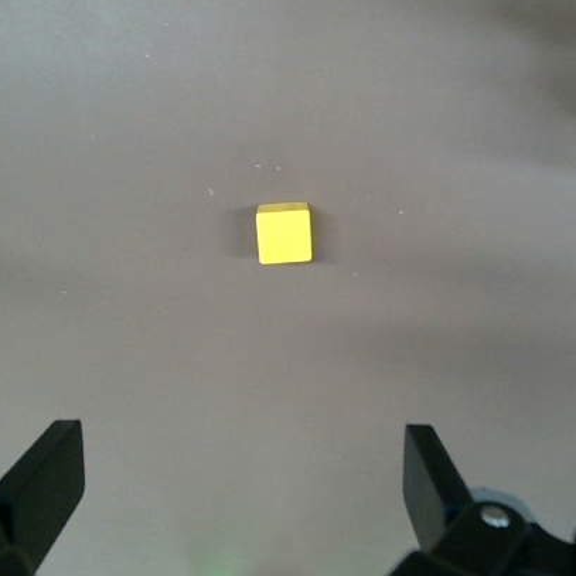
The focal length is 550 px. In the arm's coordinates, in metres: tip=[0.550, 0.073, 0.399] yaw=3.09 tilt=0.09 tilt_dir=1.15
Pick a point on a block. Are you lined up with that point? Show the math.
Block: at (282, 235)
Where the gripper would land: (282, 227)
Offset right in the picture ≈ -0.001 m
Offset up in the picture ≈ -0.007 m
Picture right, in the arm's axes = (cos(yaw), sin(yaw)) = (cos(3.09), sin(3.09)) = (-0.999, 0.052)
Picture up, in the arm's axes = (-sin(yaw), cos(yaw)) = (-0.052, -0.999)
Move = offset right × picture right + offset up × picture up = -0.001 × (-0.999, 0.052) + (-0.007) × (-0.052, -0.999) = (0.001, 0.007) m
Goal = tip + move = (0.550, 0.073) + (0.001, 0.007) = (0.551, 0.080) m
Length of the move = √(0.001² + 0.007²) = 0.007 m
Lined up (within 0.02 m)? 0.007 < 0.02, so yes
